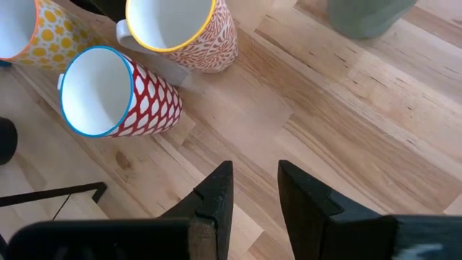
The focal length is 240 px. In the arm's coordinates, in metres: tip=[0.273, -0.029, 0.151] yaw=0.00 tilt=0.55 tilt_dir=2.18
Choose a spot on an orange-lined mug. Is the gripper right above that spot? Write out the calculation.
Orange-lined mug: at (45, 35)
Spot straight below the gripper: (293, 158)
Gap right in the picture ≈ -0.243 m
Gap up in the picture ≈ 0.130 m
Picture right, in the arm's axes = (cos(yaw), sin(yaw)) = (cos(0.00), sin(0.00)) = (1.000, 0.000)
Picture up, in the arm's axes = (-sin(yaw), cos(yaw)) = (0.000, 1.000)
Move = gap right × picture right + gap up × picture up = -0.243 × (1.000, 0.000) + 0.130 × (0.000, 1.000) = (-0.243, 0.130) m
Target = tip + move = (0.273, -0.029) + (-0.243, 0.130) = (0.030, 0.101) m
Distance to move = √((-0.243)² + 0.130²) = 0.276 m
Lined up (within 0.02 m)? 0.276 ≥ 0.02, so no
